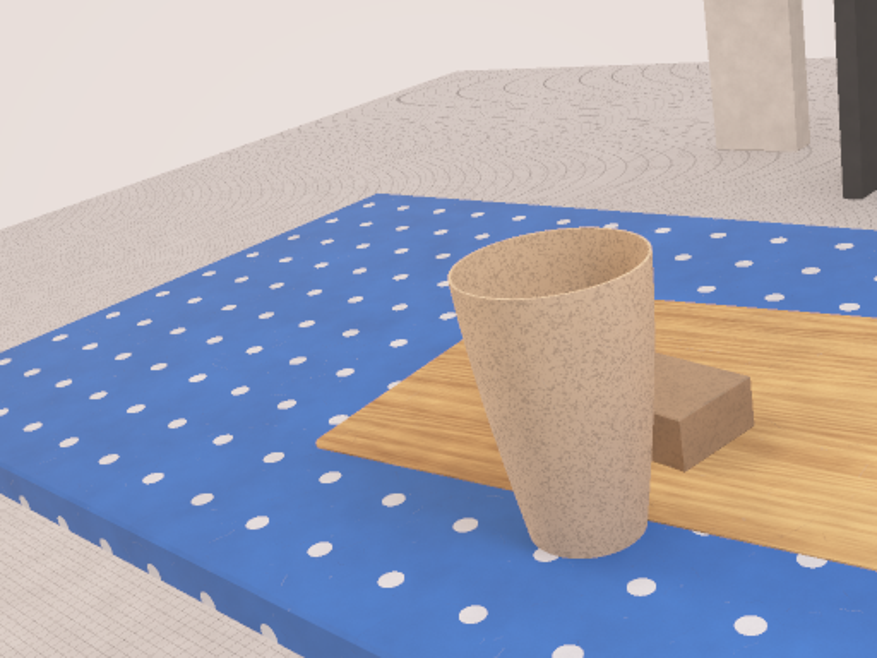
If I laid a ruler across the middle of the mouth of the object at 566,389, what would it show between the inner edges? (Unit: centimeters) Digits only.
8.4
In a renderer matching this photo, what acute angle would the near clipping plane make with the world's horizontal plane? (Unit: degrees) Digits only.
69
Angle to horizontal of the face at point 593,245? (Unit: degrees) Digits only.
87
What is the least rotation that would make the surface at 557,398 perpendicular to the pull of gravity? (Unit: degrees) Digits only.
84
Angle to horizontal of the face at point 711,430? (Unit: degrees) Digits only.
90
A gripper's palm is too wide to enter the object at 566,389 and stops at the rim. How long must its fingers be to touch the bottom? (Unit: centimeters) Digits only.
12.8
